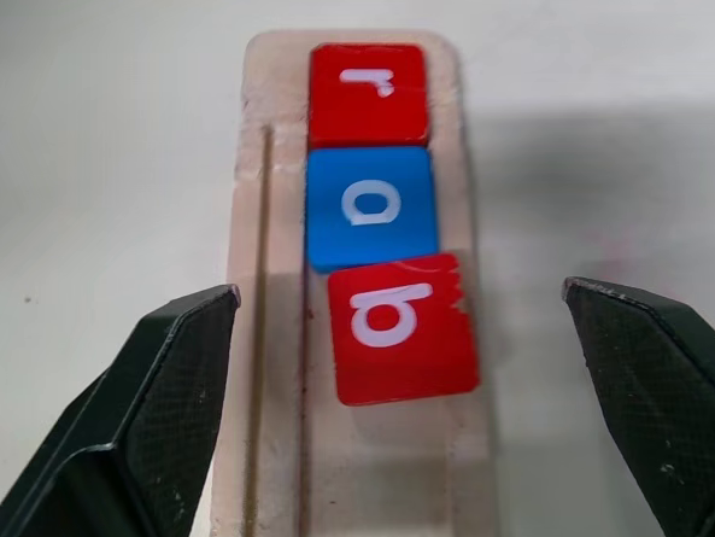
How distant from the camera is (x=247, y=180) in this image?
0.445 ft

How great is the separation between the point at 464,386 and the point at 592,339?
28 millimetres

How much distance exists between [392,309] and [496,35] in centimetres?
10.2

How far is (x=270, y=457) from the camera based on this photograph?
111 millimetres

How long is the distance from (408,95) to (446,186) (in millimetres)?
28

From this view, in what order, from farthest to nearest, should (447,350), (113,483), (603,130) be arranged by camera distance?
(603,130) > (447,350) > (113,483)

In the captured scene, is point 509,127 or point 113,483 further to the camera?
point 509,127

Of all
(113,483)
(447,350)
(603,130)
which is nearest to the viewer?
(113,483)

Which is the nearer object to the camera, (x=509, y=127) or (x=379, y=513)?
(x=379, y=513)

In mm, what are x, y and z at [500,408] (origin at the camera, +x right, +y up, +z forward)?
(35, -34, 114)

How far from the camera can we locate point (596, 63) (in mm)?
148

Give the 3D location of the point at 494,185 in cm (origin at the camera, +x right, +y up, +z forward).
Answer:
(3.9, 2.4, 13.5)

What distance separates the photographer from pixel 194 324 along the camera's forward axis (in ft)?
0.25

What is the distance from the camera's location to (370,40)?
0.15 meters

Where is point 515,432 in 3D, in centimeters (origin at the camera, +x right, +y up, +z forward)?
(3.7, -3.9, 11.2)

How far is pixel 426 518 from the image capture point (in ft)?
0.35

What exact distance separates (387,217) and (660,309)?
2.59 inches

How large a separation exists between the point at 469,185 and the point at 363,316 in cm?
5.3

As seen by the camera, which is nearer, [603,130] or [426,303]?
[426,303]

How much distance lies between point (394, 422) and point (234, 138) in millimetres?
93

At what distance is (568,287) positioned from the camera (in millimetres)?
99

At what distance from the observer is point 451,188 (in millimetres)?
133

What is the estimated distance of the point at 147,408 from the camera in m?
0.06
